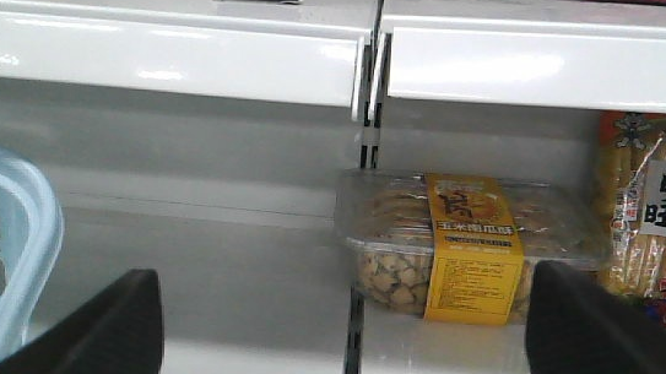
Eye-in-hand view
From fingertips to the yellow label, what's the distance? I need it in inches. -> 15.4
